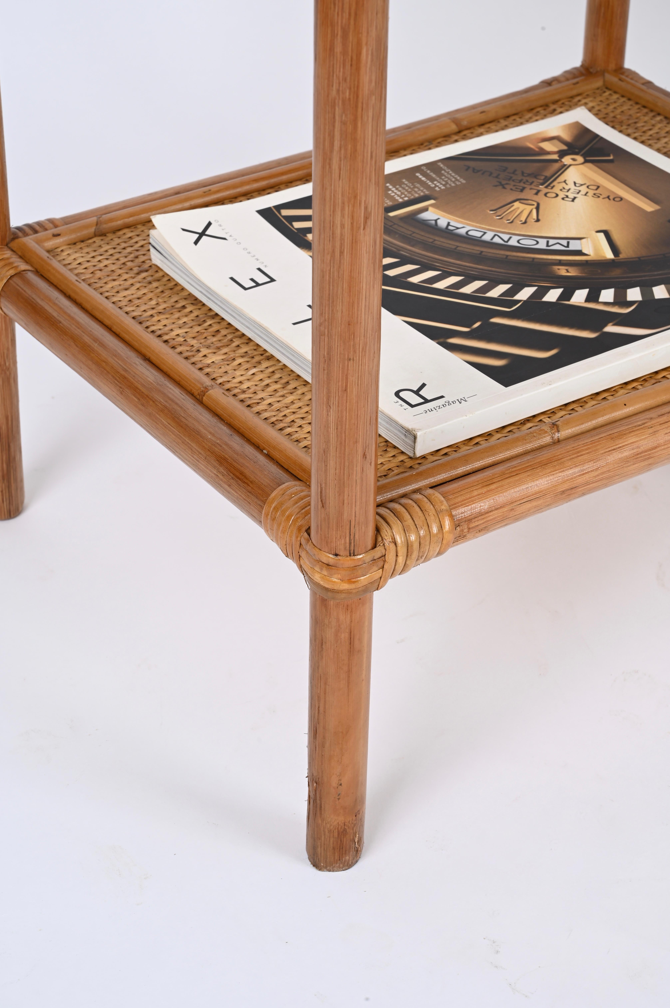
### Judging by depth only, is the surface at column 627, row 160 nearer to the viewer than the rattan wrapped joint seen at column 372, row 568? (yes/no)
no

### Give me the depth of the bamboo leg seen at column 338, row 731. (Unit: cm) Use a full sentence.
The distance from the camera to the bamboo leg seen at column 338, row 731 is 117.0 centimetres.

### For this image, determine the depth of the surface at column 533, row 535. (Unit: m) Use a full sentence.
The surface at column 533, row 535 lies at roughly 1.478 metres from the camera.

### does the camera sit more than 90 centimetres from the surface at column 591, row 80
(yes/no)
yes

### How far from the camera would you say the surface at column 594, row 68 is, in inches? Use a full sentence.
In camera coordinates, the surface at column 594, row 68 has a depth of 63.5 inches.

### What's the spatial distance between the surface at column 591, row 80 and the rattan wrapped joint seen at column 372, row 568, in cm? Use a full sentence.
The real-world distance between the surface at column 591, row 80 and the rattan wrapped joint seen at column 372, row 568 is approximately 63.6 centimetres.

